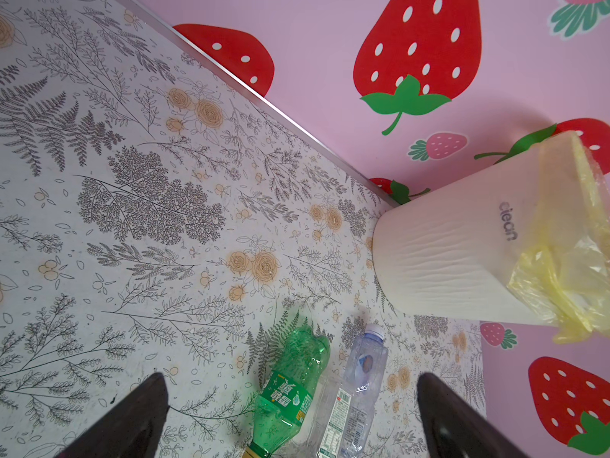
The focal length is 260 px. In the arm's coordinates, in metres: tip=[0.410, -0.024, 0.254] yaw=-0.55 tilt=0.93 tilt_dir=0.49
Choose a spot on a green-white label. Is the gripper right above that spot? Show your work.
Green-white label: pixel (283, 391)
Spot straight below the gripper: (167, 347)
Gap right in the picture ≈ 0.121 m
Gap up in the picture ≈ -0.048 m
Picture right, in the arm's axes = (cos(yaw), sin(yaw)) = (cos(-0.55), sin(-0.55)) = (0.853, -0.523)
Picture up, in the arm's axes = (-sin(yaw), cos(yaw)) = (0.523, 0.853)
Move = gap right × picture right + gap up × picture up = 0.121 × (0.853, -0.523) + (-0.048) × (0.523, 0.853) = (0.078, -0.104) m
New position = tip + move = (0.410, -0.024) + (0.078, -0.104) = (0.488, -0.128) m
Distance to move = √(0.078² + (-0.104)²) = 0.130 m
Lined up (within 0.02 m)? 0.130 ≥ 0.02, so no
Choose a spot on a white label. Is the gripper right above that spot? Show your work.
White label: pixel (337, 422)
Spot straight below the gripper: (167, 347)
Gap right in the picture ≈ 0.200 m
Gap up in the picture ≈ -0.089 m
Picture right, in the arm's axes = (cos(yaw), sin(yaw)) = (cos(-0.55), sin(-0.55)) = (0.853, -0.523)
Picture up, in the arm's axes = (-sin(yaw), cos(yaw)) = (0.523, 0.853)
Move = gap right × picture right + gap up × picture up = 0.200 × (0.853, -0.523) + (-0.089) × (0.523, 0.853) = (0.124, -0.181) m
New position = tip + move = (0.410, -0.024) + (0.124, -0.181) = (0.534, -0.205) m
Distance to move = √(0.124² + (-0.181)²) = 0.219 m
Lined up (within 0.02 m)? 0.219 ≥ 0.02, so no
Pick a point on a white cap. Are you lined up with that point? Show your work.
White cap: pixel (372, 329)
Spot straight below the gripper: (167, 347)
Gap right in the picture ≈ 0.310 m
Gap up in the picture ≈ 0.014 m
Picture right, in the arm's axes = (cos(yaw), sin(yaw)) = (cos(-0.55), sin(-0.55)) = (0.853, -0.523)
Picture up, in the arm's axes = (-sin(yaw), cos(yaw)) = (0.523, 0.853)
Move = gap right × picture right + gap up × picture up = 0.310 × (0.853, -0.523) + 0.014 × (0.523, 0.853) = (0.272, -0.150) m
New position = tip + move = (0.410, -0.024) + (0.272, -0.150) = (0.682, -0.174) m
Distance to move = √(0.272² + (-0.150)²) = 0.311 m
Lined up (within 0.02 m)? 0.311 ≥ 0.02, so no
